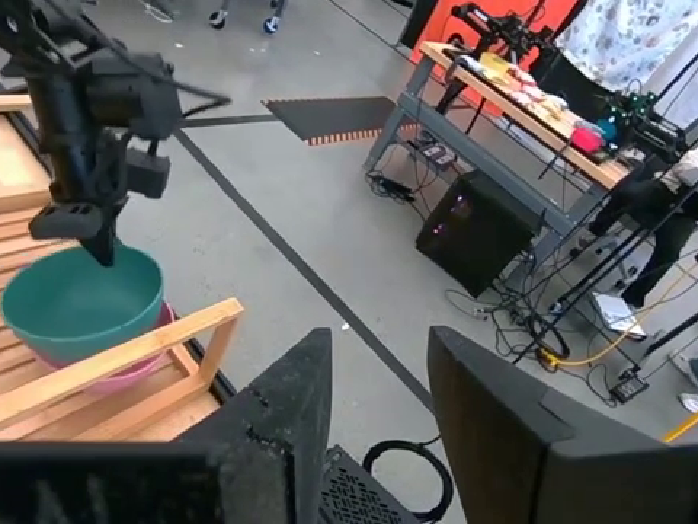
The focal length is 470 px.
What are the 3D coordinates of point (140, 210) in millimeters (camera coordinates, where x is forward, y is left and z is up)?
(1954, 887, 219)

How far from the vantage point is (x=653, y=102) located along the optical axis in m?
2.57

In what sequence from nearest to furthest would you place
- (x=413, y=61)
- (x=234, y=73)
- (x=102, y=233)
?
1. (x=102, y=233)
2. (x=234, y=73)
3. (x=413, y=61)

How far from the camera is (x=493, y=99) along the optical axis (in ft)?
7.92

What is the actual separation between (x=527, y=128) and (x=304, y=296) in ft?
4.56

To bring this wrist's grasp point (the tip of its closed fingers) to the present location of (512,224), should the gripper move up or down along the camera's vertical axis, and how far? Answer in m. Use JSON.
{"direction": "up", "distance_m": 0.198}

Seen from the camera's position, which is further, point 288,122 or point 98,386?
point 288,122

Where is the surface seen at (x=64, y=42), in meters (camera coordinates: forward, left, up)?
(0.399, 0.249, 0.192)

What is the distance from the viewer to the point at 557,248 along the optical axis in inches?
93.74

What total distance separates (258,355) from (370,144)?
2067 mm

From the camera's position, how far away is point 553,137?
228.2 cm

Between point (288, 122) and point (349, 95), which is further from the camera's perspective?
point (349, 95)

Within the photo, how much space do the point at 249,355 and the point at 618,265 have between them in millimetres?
2488

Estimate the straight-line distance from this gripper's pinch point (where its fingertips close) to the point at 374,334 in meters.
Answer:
1.94

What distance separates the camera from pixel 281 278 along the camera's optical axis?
6.638ft

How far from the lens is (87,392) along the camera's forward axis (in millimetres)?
493

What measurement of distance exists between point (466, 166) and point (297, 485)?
120.22 inches

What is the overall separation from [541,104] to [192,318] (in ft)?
8.37

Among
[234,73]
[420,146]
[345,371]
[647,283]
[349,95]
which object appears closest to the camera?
[345,371]

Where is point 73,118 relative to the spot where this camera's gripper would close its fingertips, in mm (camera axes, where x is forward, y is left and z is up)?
(305, 257, 150)

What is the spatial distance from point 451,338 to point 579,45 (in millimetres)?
4542

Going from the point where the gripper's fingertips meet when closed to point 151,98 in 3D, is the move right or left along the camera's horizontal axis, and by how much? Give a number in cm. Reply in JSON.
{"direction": "left", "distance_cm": 18.3}

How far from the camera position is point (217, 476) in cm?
3.4

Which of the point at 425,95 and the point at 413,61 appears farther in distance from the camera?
the point at 413,61

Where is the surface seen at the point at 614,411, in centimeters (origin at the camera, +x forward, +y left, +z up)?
(236.1, -131.8, -74.2)

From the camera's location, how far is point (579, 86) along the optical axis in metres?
3.50

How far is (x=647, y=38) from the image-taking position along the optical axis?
3610mm
